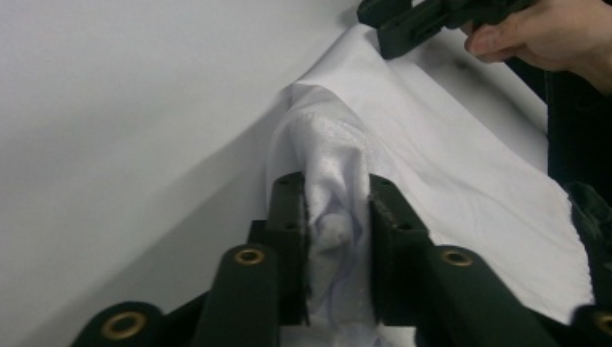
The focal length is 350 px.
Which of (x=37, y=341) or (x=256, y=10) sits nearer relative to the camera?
(x=37, y=341)

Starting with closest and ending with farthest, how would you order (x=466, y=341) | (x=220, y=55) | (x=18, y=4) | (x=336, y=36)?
(x=466, y=341), (x=18, y=4), (x=220, y=55), (x=336, y=36)

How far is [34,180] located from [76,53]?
0.048 metres

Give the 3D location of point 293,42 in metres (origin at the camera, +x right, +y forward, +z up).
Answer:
(-0.007, 0.186, 0.070)

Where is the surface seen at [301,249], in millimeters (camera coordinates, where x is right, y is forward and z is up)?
(-1, 77, -17)

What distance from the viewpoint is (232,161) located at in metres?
0.128

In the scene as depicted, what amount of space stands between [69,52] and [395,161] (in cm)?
13.9

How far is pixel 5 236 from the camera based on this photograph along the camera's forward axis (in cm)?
8.1

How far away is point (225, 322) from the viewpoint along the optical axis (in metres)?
0.052

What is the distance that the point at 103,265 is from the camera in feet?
0.302

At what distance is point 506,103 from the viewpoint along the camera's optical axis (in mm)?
322

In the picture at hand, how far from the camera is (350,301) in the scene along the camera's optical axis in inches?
3.34

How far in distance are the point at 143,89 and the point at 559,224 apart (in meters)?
0.245

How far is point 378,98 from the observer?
187 mm

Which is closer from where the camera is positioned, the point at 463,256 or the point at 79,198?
the point at 463,256

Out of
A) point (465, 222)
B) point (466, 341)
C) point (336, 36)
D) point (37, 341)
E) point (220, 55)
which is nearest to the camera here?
point (466, 341)

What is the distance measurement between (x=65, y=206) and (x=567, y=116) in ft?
1.361

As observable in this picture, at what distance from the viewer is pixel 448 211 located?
0.175 metres

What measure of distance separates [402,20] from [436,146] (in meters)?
0.078

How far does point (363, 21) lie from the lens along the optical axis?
0.232 meters

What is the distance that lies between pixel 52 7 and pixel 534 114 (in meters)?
0.389

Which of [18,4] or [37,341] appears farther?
[18,4]

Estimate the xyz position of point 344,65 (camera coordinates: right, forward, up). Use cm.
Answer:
(2.0, 18.6, 5.7)
